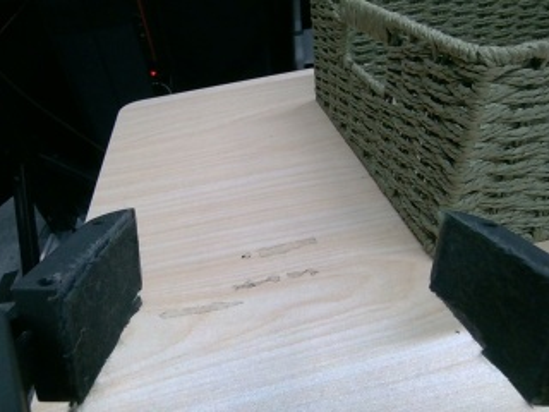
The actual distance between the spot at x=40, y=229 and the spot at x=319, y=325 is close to 1.04 metres.
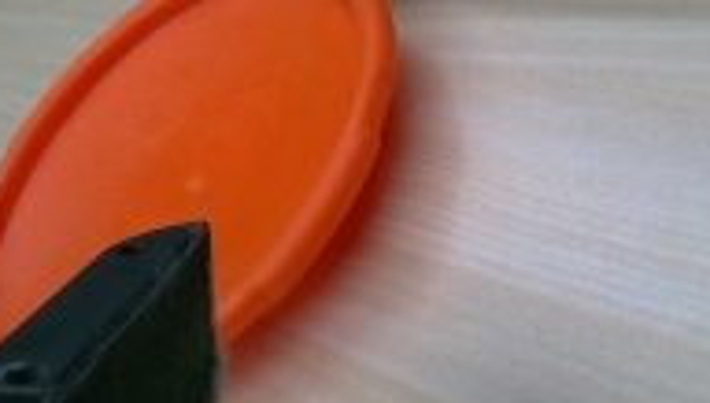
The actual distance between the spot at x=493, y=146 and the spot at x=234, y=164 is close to 0.08 metres.
